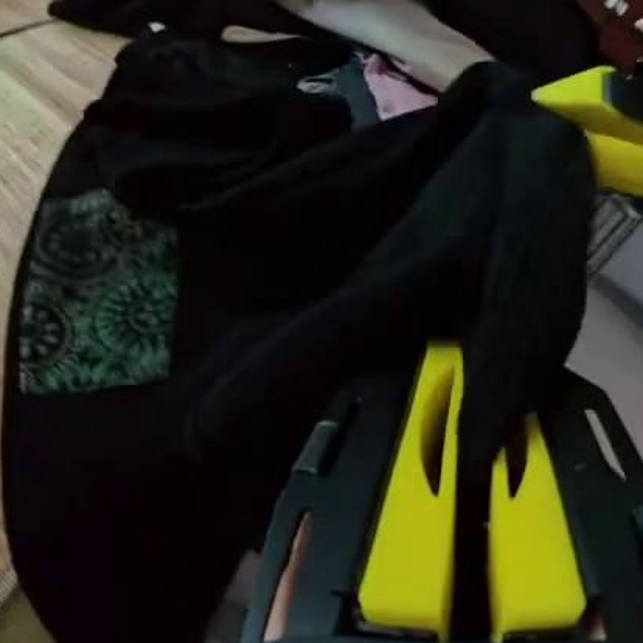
the spot at (288, 528) depth (from camera): 75mm.
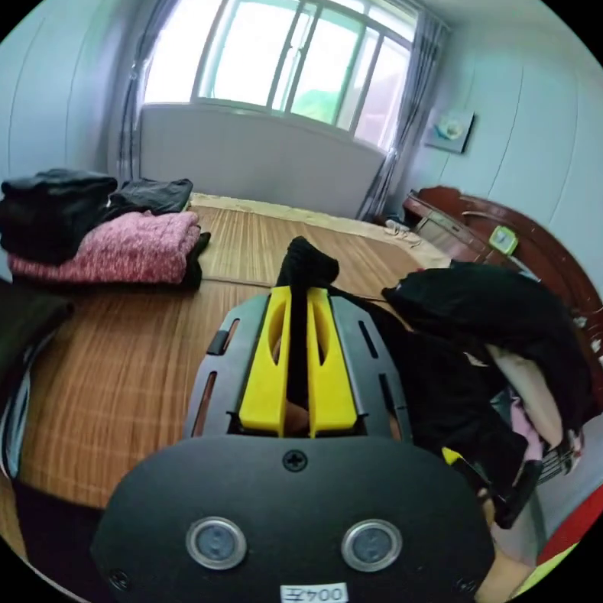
the spot at (255, 132) depth (from camera): 1524mm.
